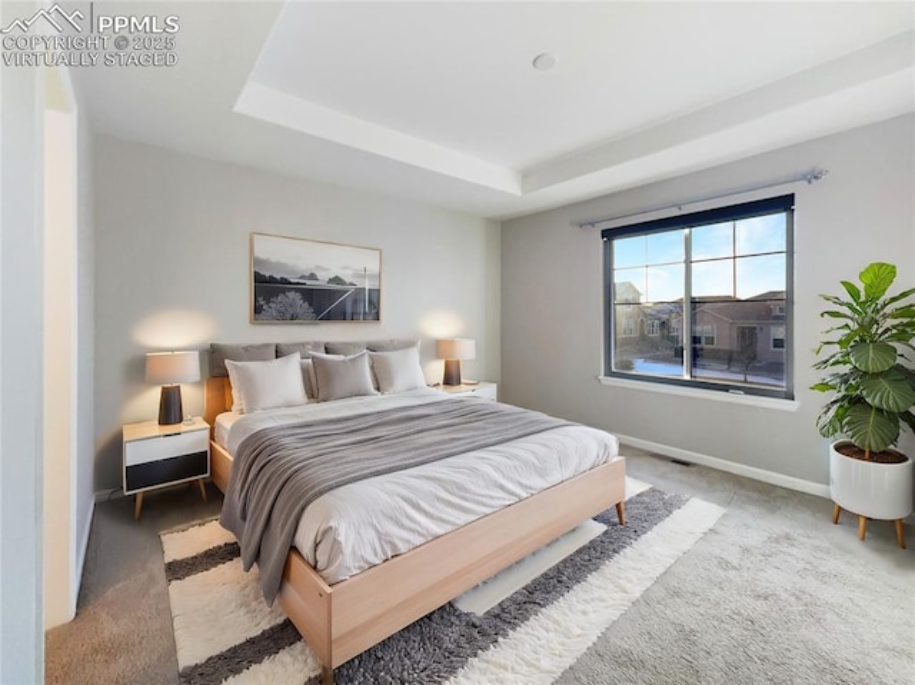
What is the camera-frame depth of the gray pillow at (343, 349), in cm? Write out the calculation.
Opposite edges: (324, 348), (366, 348)
Physical size across the line of sight ≈ 37.8 cm
Size in the image = 366 - 324 = 42 px
Focal length ≈ 430 px
Depth = focal length * physical size / size in the image = 430 * 37.8 / 42 = 387.0 cm
